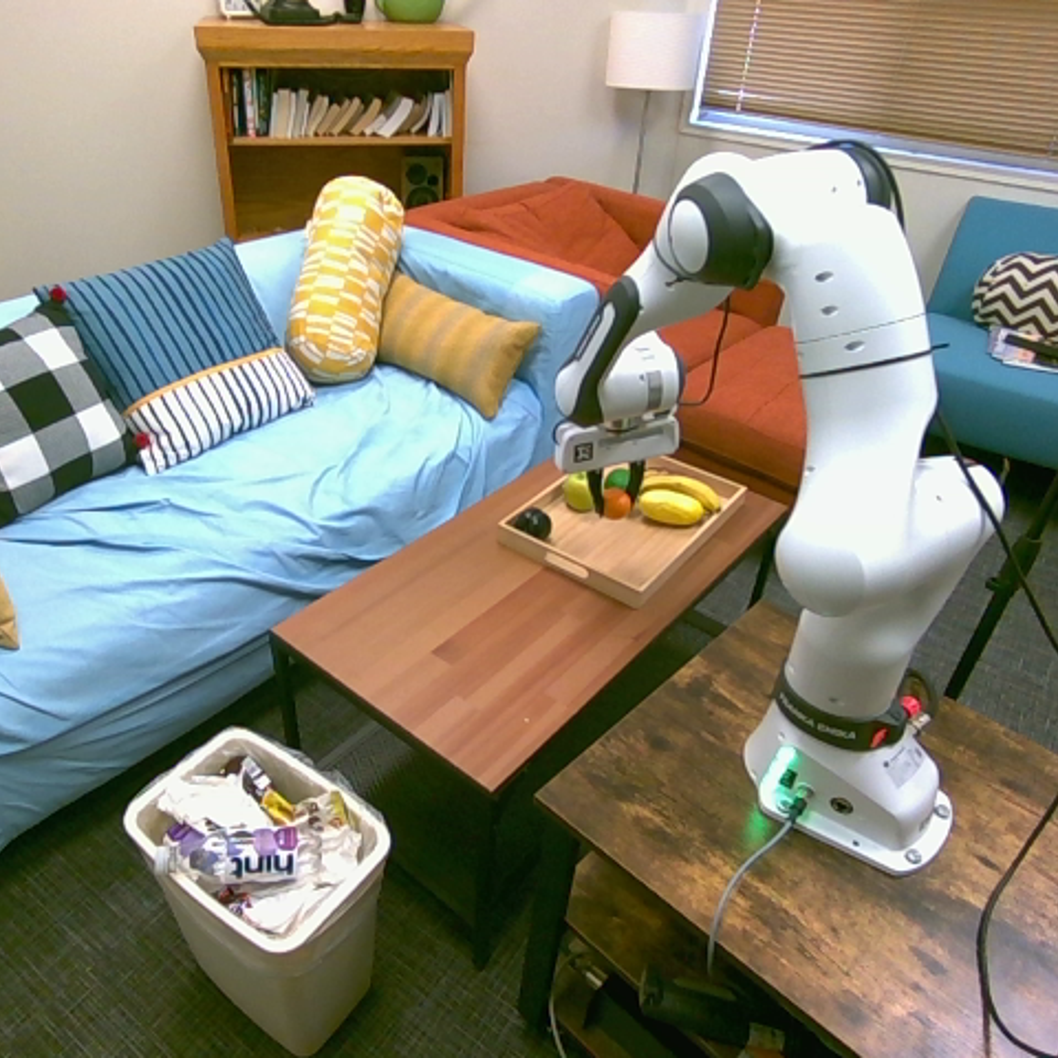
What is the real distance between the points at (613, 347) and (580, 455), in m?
0.296
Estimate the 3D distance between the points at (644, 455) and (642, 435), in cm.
3.5
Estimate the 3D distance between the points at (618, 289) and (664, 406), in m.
0.220
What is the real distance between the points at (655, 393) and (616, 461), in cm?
20.4
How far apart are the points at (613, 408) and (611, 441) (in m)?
0.182
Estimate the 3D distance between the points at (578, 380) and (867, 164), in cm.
43.4
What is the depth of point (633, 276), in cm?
104.0
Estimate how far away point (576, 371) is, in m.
1.167
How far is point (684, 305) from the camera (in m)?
1.012
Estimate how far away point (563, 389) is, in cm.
119.7
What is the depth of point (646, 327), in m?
1.047
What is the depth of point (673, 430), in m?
1.367
